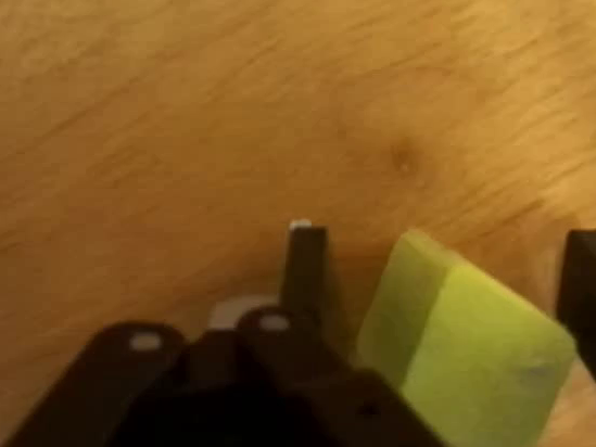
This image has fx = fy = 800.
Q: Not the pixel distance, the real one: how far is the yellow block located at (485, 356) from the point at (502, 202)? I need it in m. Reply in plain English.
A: The yellow block located at (485, 356) and the point at (502, 202) sit about 0.056 meters from each other.
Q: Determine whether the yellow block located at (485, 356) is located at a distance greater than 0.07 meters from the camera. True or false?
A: True.
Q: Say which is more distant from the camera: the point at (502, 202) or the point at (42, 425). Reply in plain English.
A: Comparing the point at (42, 425) and the point at (502, 202), the more distant object is the point at (502, 202).
